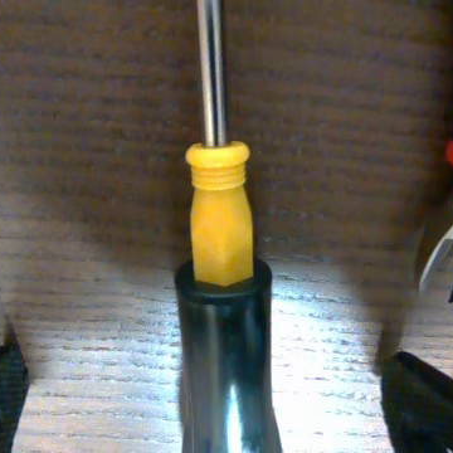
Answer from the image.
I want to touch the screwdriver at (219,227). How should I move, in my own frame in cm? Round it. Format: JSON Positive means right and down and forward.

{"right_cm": 0, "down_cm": -4, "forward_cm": -1}

